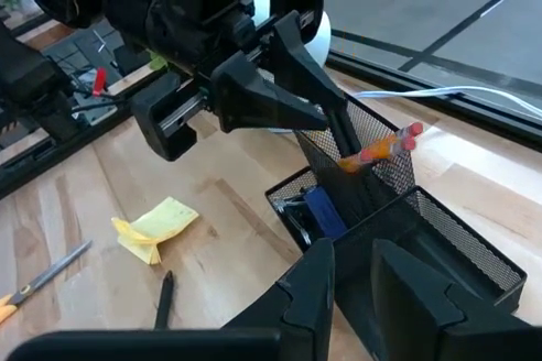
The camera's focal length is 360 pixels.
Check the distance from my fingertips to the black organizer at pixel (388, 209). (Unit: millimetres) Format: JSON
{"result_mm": 169}
